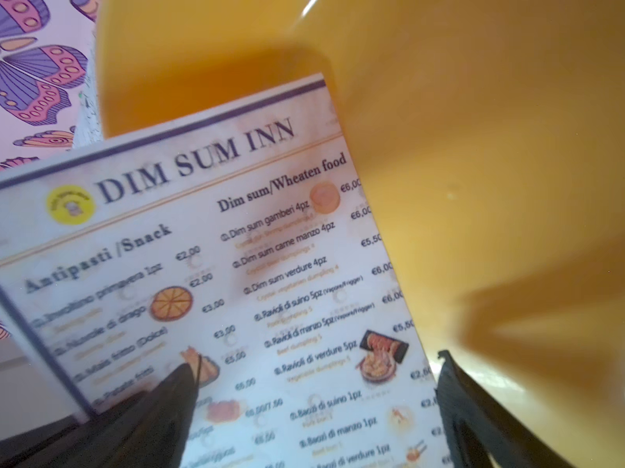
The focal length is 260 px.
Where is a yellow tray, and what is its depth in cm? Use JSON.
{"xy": [518, 112], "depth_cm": 7.3}
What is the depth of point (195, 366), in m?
0.11
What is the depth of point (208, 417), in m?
0.11
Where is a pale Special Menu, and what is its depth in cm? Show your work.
Pixel: (190, 239)
Endpoints: (47, 372), (391, 267)
Size in the image = √((391 − 47)² + (372 − 267)²) = 360 px
Real size ≈ 13.6 cm
Distance = focal length × real size / size in the image = 260 × 13.6 / 360 = 9.8 cm
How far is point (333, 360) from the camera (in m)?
0.11
